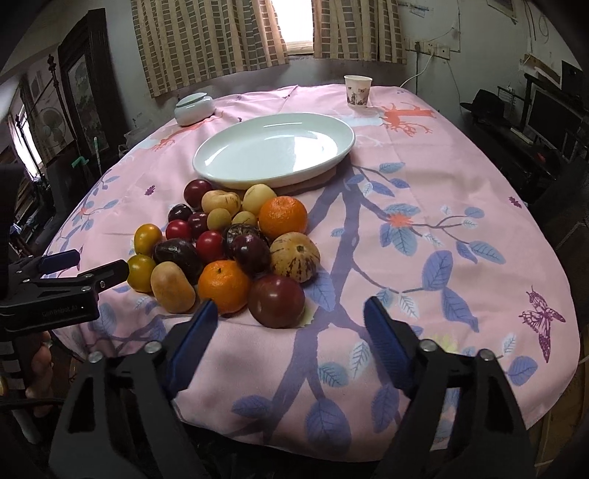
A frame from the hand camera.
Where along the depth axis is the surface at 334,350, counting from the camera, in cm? around 12.6 centimetres
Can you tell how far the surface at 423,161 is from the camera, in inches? around 11.1 inches
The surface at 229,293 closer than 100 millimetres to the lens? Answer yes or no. no
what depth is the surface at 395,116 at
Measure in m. around 0.414 metres
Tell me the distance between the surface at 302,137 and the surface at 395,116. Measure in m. around 0.237 metres
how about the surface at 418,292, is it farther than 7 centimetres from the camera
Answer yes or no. yes
